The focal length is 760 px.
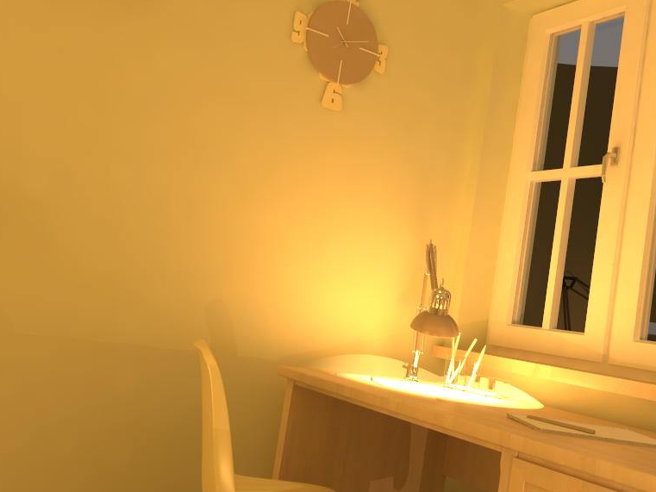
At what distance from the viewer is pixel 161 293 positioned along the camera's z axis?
2191 millimetres

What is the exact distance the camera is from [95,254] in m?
2.10

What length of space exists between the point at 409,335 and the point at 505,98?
0.94m

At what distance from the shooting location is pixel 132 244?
2.15 metres

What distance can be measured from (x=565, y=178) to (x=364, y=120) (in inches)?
27.7

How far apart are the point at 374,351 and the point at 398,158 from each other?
2.18ft

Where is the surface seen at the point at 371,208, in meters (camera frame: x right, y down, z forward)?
(0.14, -0.13, 2.56)

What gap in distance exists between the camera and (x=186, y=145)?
2.23 metres

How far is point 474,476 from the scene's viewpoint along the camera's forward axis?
7.80 feet

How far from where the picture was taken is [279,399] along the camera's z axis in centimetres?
239

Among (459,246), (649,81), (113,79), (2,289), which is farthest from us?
(459,246)

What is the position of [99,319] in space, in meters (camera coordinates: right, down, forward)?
(-0.62, 0.20, 2.10)

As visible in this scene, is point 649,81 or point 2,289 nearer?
point 2,289

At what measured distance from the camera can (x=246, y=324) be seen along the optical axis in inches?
91.6

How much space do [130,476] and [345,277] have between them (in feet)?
2.92

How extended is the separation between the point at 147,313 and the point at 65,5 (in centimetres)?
86

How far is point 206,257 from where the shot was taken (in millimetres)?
2261

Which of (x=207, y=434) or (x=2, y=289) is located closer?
(x=207, y=434)

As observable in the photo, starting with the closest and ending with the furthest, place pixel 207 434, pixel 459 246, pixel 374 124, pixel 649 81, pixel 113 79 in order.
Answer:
1. pixel 207 434
2. pixel 113 79
3. pixel 649 81
4. pixel 374 124
5. pixel 459 246

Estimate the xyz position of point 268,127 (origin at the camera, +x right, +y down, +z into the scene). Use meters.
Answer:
(-0.18, -0.37, 2.36)

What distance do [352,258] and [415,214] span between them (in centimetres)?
30

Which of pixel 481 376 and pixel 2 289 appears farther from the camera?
pixel 481 376

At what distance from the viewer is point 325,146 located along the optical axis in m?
2.47
